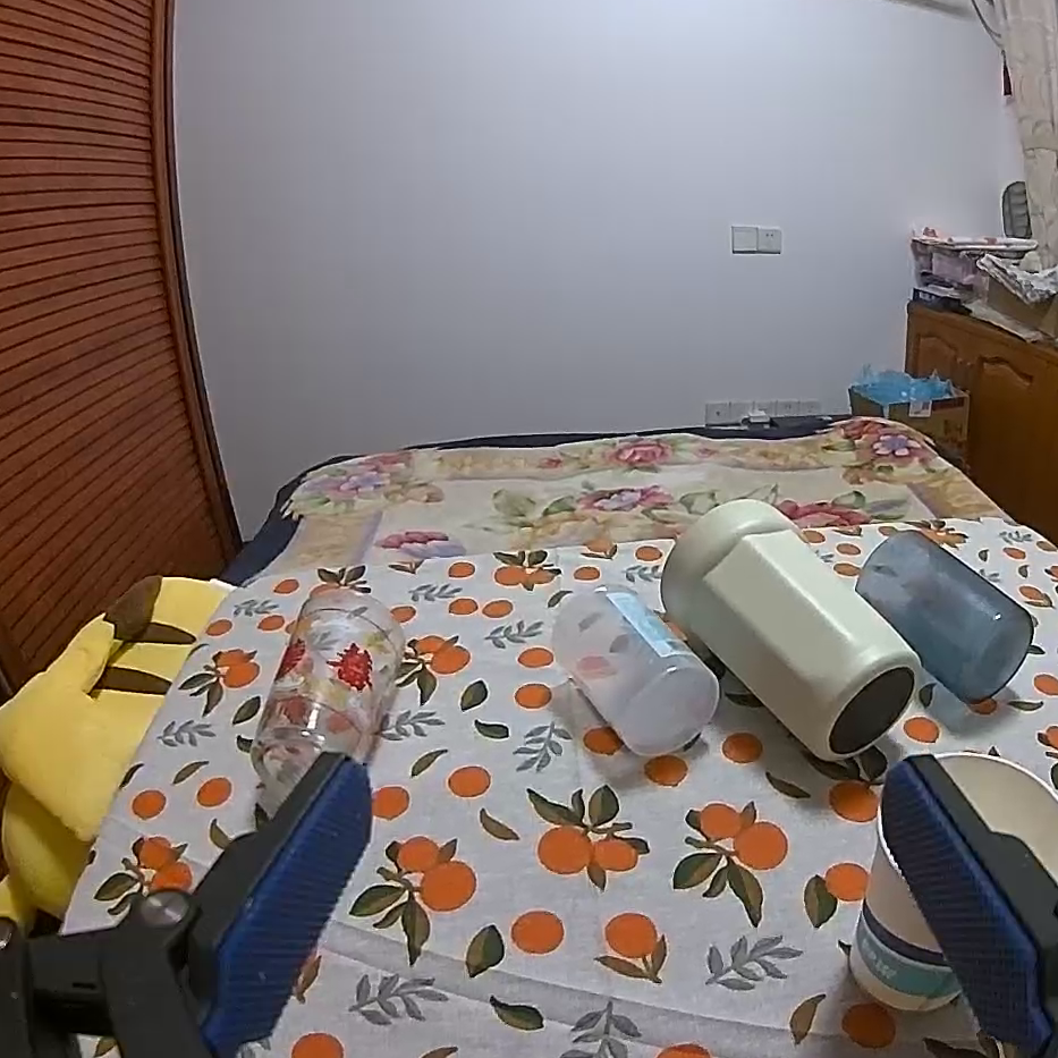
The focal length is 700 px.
Is the cream tumbler lost if only the left half of the frame is kept? Answer in JSON.
Answer: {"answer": "yes"}
If the arm must stay on the far side of the cream tumbler from the yellow plush toy, which side of the cream tumbler should it be on, left or right? Answer in JSON.
Answer: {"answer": "right"}
Taking horizontal pixel position as a number rising toward the right, does the yellow plush toy score lower than the frosted plastic cup at (636, 669)? Answer in JSON.
Answer: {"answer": "yes"}
If the arm carries something sideways from the frosted plastic cup at (636, 669) to the blue cup at (948, 616), which direction does it move across the picture, right or left? Answer in JSON.
Answer: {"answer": "right"}
